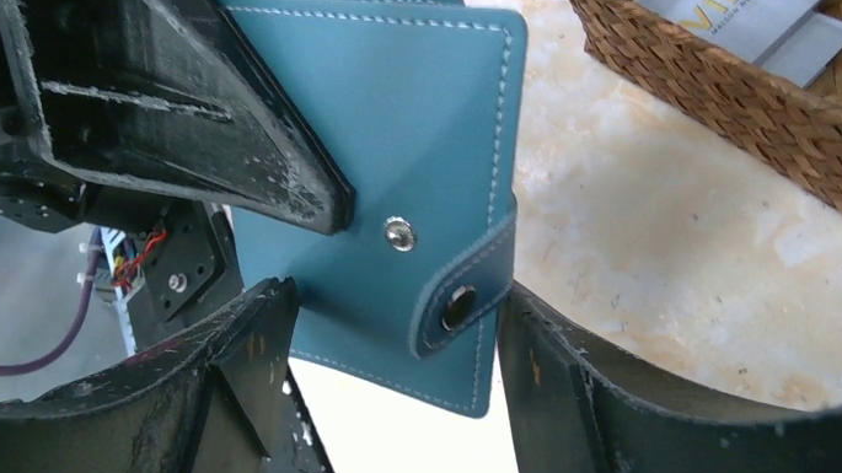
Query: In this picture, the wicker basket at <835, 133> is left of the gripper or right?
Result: Right
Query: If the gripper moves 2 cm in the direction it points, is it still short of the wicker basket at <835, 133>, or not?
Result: Yes
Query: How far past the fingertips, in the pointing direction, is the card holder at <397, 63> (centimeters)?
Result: 1.4 cm
